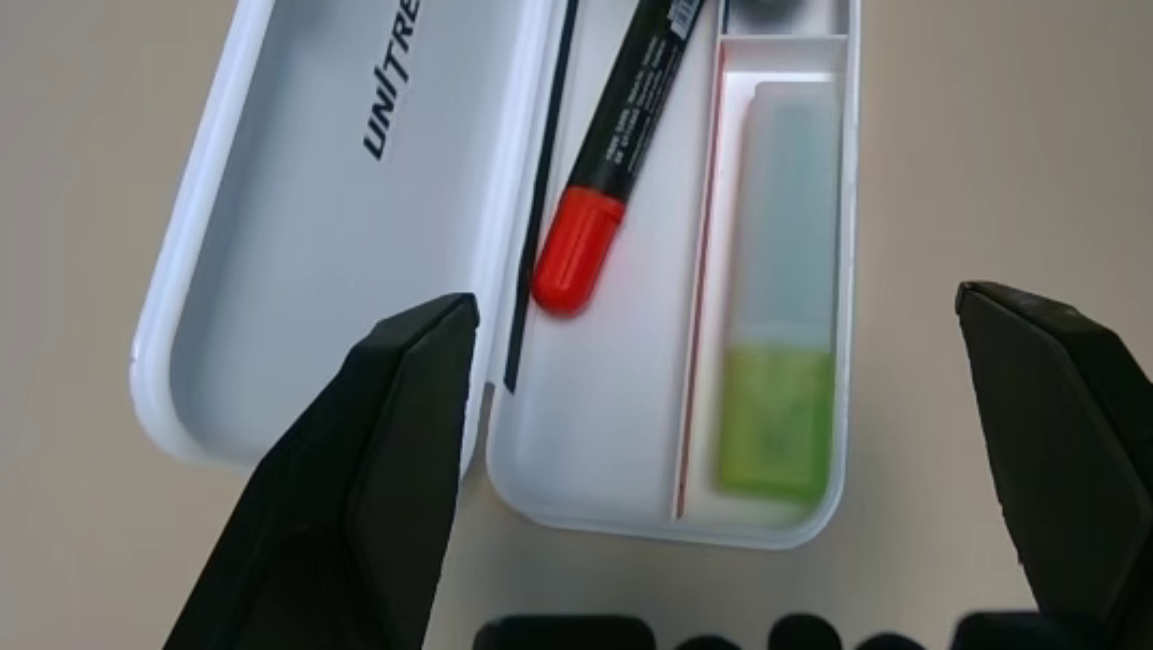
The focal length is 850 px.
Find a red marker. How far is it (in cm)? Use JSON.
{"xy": [599, 188], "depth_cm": 22.6}
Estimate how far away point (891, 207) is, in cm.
23.1
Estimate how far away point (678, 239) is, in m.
0.231
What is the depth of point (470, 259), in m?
0.217
